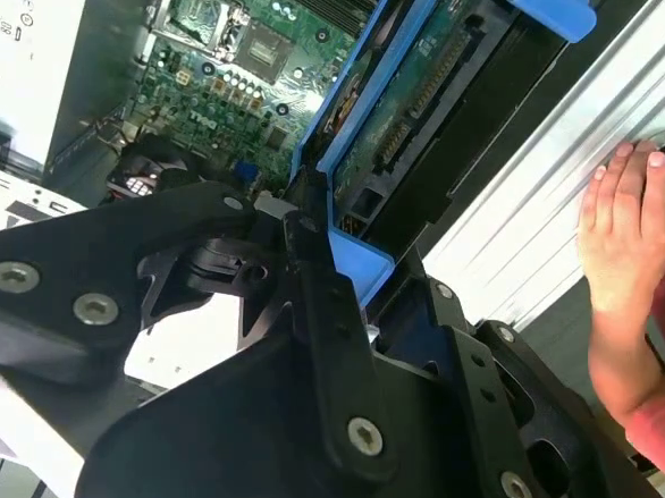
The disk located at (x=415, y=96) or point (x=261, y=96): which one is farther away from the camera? Point (x=261, y=96)
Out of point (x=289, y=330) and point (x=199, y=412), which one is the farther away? Point (x=289, y=330)
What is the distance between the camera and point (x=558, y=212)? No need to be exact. 504mm
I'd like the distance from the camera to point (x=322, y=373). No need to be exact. 69mm
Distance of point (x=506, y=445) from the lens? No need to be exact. 76mm
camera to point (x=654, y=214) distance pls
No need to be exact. 432mm
